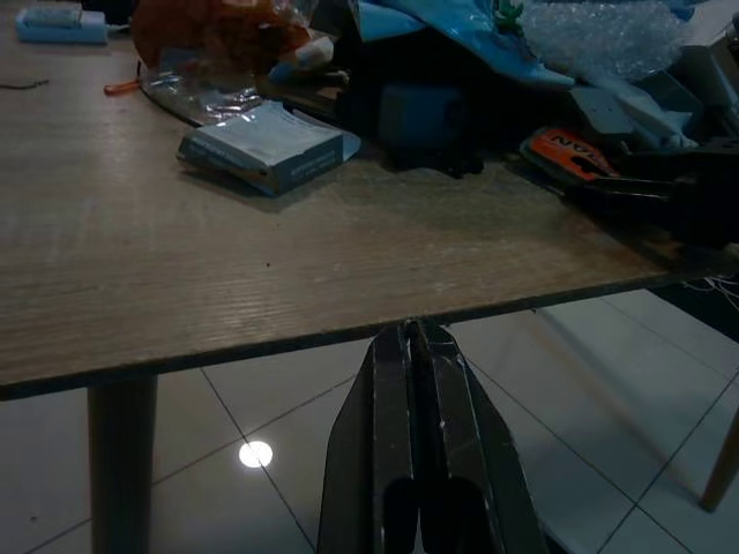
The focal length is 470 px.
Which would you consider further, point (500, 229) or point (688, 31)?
point (688, 31)

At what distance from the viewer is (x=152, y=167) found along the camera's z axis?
0.308 m

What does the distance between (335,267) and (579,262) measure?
0.485 ft

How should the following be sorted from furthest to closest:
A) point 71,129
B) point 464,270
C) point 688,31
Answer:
point 688,31, point 71,129, point 464,270

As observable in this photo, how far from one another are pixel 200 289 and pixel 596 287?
21.2 centimetres

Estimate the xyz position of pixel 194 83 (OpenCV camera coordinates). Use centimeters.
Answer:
(-16.6, -17.6, 42.9)

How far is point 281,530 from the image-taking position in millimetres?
880

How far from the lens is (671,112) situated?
41.1 cm

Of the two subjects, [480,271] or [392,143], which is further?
[392,143]

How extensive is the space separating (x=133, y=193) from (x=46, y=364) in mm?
134

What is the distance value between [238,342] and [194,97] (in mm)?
294

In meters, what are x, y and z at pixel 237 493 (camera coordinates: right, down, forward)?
(-0.271, 0.418, 0.917)

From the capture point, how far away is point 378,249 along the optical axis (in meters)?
0.268

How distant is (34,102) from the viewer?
0.364 m

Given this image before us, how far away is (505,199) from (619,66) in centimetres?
16.6

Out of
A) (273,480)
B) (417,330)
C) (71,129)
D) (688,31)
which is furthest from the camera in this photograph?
(273,480)

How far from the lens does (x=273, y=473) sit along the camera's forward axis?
3.155 feet

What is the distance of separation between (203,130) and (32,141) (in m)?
0.115

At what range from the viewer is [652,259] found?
0.303 m

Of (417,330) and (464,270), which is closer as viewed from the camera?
(417,330)

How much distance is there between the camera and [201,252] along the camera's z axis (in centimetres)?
24.2

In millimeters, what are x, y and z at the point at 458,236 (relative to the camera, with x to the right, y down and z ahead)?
(50, -25, 294)

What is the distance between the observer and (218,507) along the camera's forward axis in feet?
2.925
